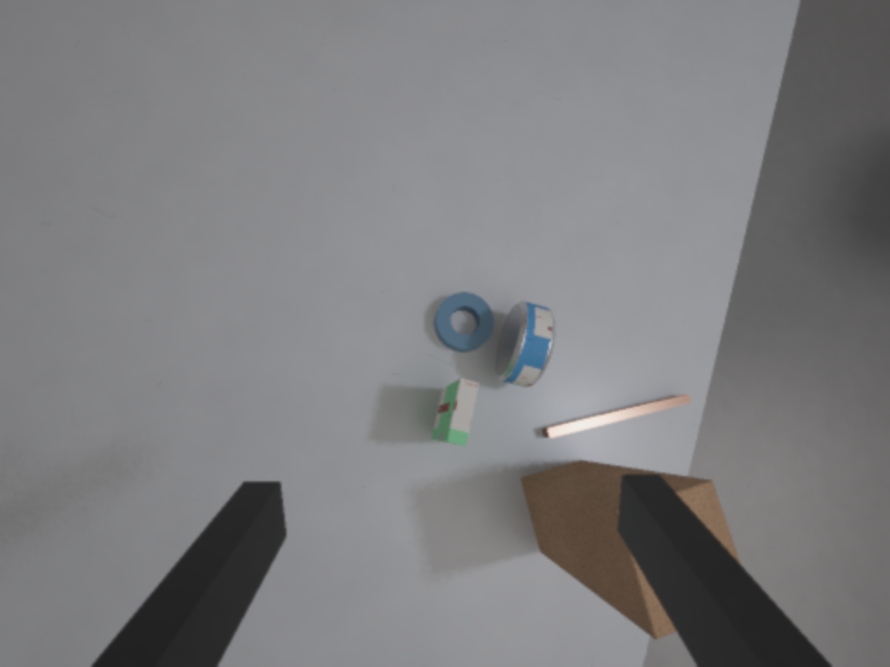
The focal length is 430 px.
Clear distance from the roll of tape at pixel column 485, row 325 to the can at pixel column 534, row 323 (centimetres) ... 1.2 cm
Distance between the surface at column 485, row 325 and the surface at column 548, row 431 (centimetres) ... 13.0 cm
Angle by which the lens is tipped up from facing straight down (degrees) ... 15 deg
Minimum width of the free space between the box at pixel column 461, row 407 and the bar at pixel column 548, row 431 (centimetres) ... 9.9 cm
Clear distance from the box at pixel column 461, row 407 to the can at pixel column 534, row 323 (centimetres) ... 3.8 cm
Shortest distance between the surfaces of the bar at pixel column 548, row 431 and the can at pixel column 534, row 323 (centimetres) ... 5.2 cm
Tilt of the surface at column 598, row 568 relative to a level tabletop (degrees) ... 90 deg
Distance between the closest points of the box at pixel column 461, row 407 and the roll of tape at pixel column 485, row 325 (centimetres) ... 4.3 cm
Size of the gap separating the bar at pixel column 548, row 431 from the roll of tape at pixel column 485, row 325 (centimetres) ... 11.2 cm
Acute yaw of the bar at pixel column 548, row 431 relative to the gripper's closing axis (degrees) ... 12 deg
